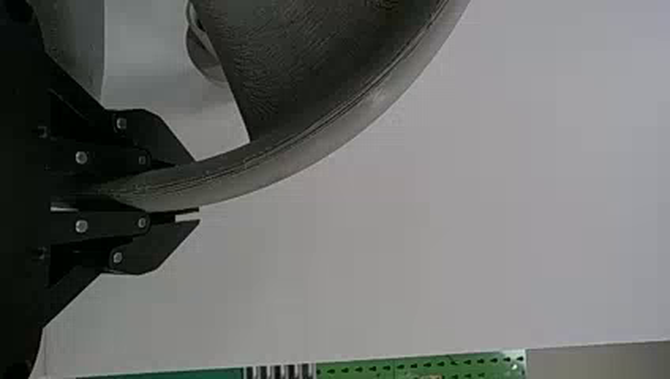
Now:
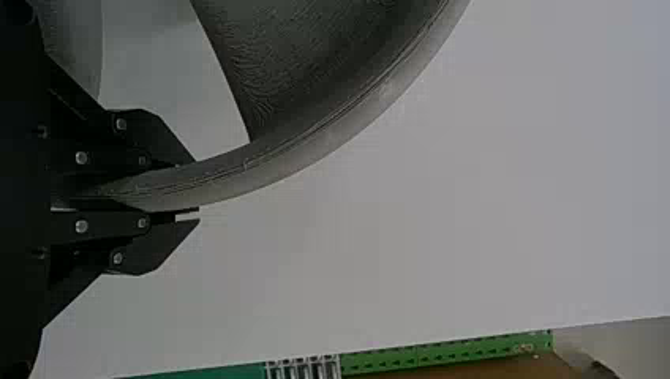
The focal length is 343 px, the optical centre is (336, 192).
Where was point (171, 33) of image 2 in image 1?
[213, 111]
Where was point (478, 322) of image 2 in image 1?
[427, 343]
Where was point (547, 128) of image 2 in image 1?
[481, 196]
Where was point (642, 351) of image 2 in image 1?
out of view
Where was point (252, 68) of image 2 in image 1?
moved
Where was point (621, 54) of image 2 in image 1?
[533, 147]
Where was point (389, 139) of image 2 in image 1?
[364, 197]
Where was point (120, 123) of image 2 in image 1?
on the gripper
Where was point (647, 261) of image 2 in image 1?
[556, 301]
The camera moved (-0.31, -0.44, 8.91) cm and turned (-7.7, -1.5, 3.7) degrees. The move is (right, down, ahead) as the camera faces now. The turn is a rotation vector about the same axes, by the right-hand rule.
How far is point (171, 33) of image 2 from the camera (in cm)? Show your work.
Same point in image 1: (213, 111)
Lens distortion: small
Corrected for the turn = (213, 111) rotated by (7.7, 1.5, -3.7) degrees = (212, 70)
Disparity in x = 212 − 171 = 41 px
Pixels from centre = 212 − 336 = -124 px
Depth = (focal length × move right − pixels from centre × move ahead) ÷ disparity = (343 × (-0.31) − (-124) × 8.91) ÷ 41 = (-106.33 − (-1104.84)) ÷ 41 = 998.51 ÷ 41 = 24.4 cm
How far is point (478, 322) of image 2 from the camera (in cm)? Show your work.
Same point in image 1: (427, 343)
Lens distortion: small
Corrected for the turn = (427, 343) rotated by (7.7, 1.5, -3.7) degrees = (440, 286)
Disparity in x = 440 − 478 = -38 px
Pixels from centre = 440 − 336 = 104 px
Depth = (focal length × move right − pixels from centre × move ahead) ÷ disparity = (343 × (-0.31) − 104 × 8.91) ÷ (-38) = (-106.33 − 926.64) ÷ (-38) = -1032.97 ÷ (-38) = 27.2 cm
